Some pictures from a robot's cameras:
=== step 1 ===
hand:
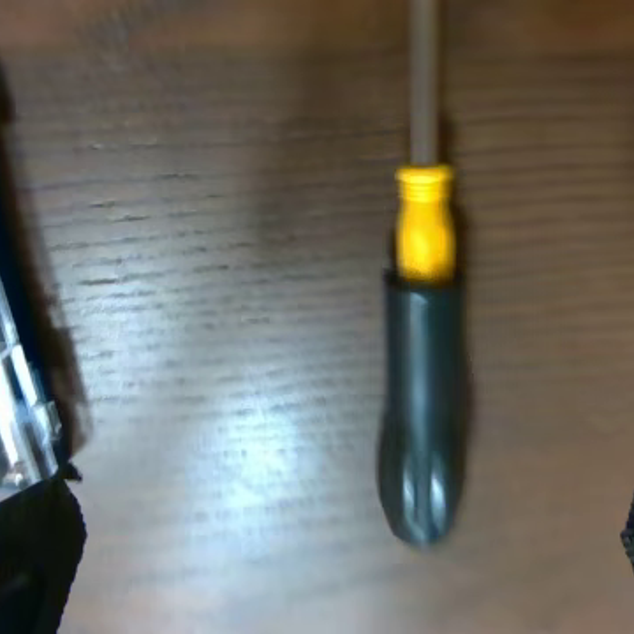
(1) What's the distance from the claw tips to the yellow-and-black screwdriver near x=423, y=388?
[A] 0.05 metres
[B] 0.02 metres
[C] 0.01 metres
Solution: A
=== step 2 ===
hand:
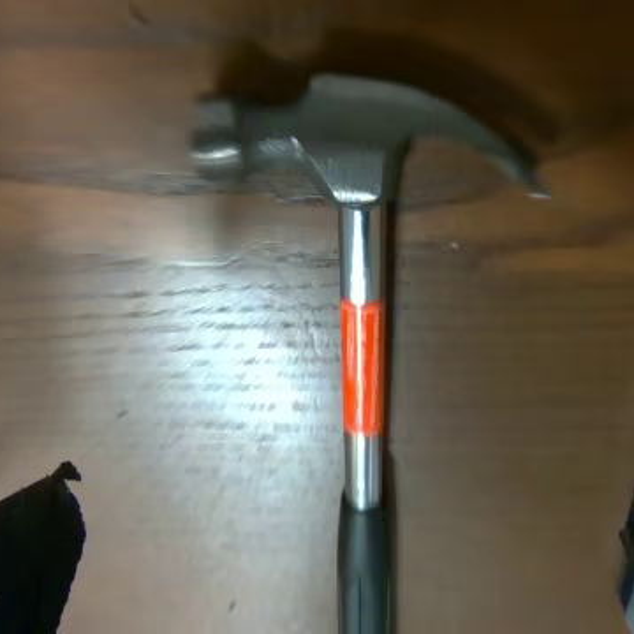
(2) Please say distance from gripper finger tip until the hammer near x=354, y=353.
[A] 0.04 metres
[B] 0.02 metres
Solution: A
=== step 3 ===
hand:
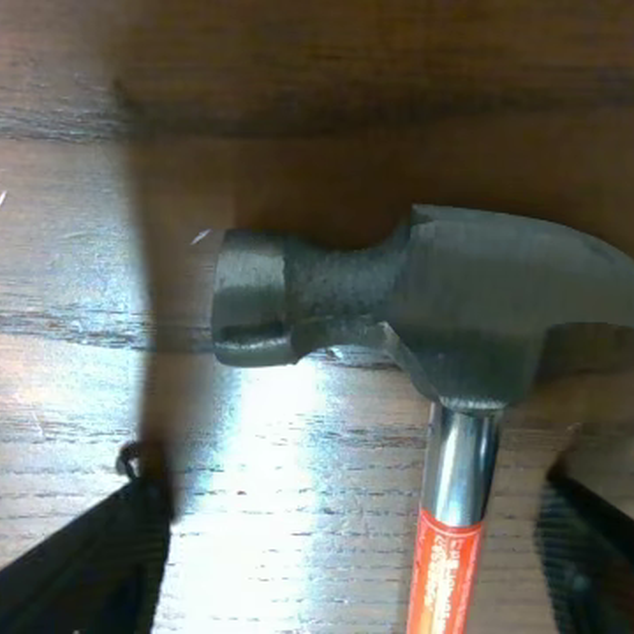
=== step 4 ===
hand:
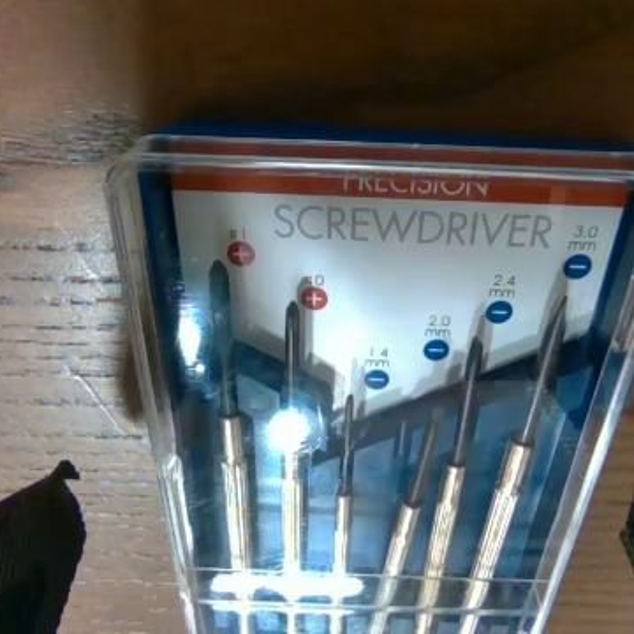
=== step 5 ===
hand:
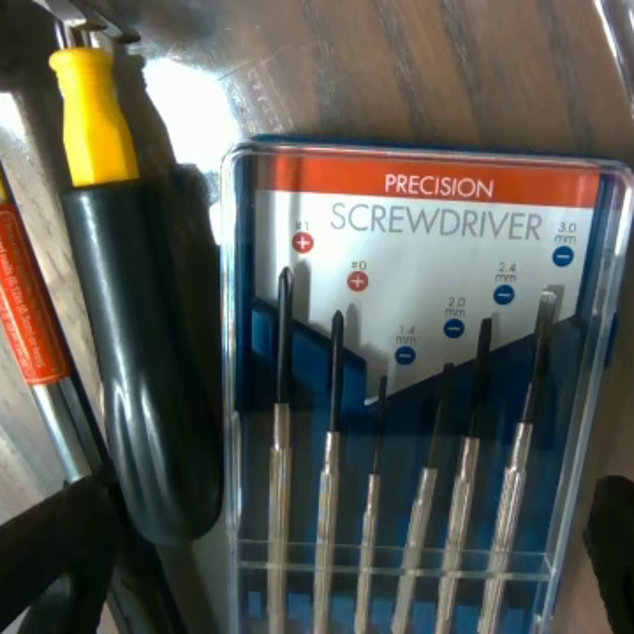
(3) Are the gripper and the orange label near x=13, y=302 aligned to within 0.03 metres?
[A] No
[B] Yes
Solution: A
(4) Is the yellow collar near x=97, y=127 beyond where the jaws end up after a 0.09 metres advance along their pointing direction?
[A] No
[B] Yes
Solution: A
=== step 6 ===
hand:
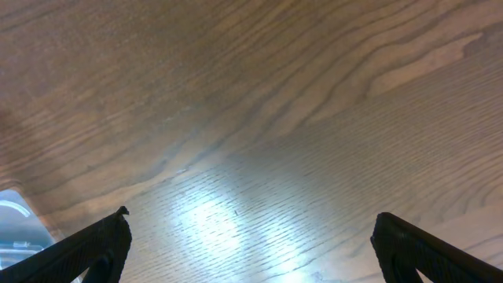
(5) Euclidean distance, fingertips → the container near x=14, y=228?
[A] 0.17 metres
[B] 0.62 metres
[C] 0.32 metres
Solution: C
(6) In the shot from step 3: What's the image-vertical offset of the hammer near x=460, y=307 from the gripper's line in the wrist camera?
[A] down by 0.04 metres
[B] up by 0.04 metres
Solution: B
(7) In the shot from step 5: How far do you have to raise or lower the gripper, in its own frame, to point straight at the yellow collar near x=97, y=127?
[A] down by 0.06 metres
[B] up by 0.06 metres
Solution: B
